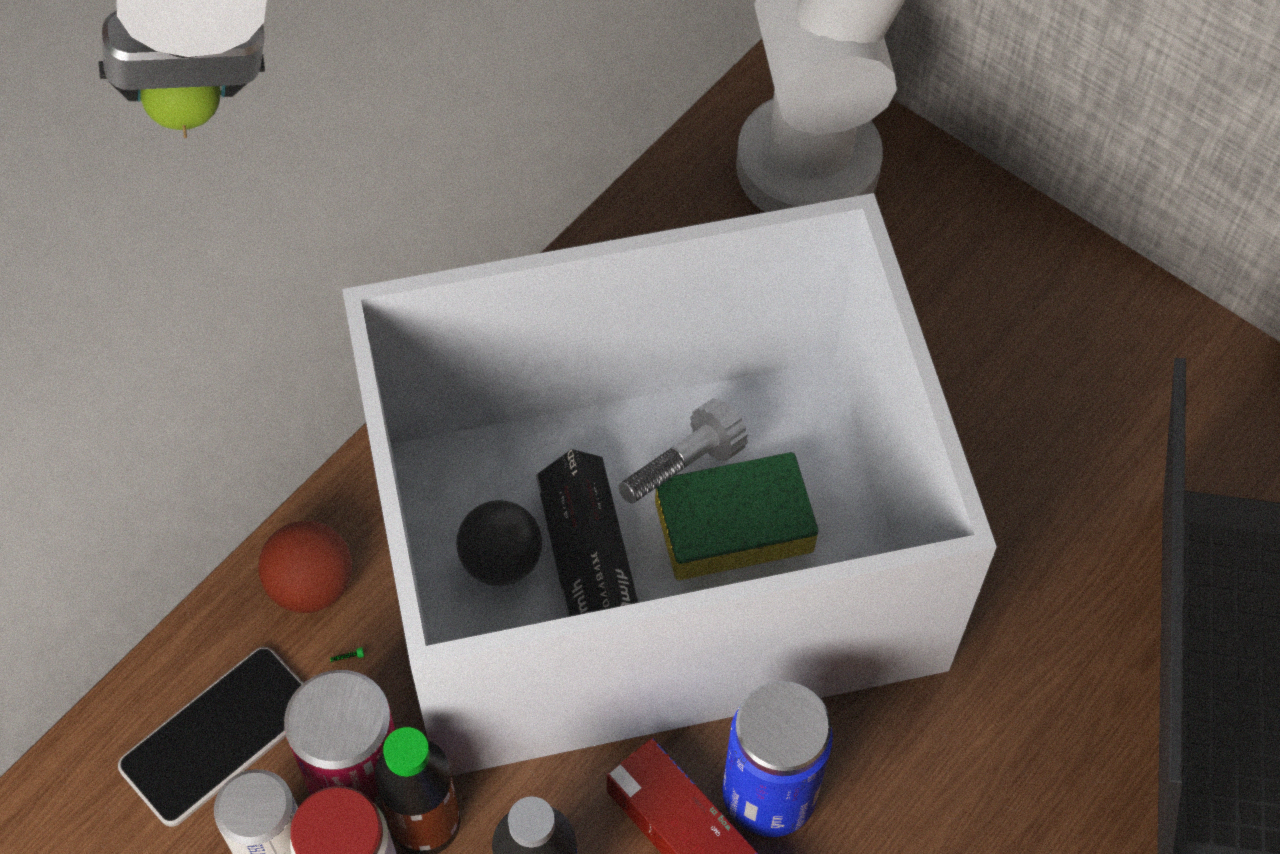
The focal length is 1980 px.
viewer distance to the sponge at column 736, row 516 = 1.55 m
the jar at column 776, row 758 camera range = 1.34 m
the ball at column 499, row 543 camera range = 1.51 m
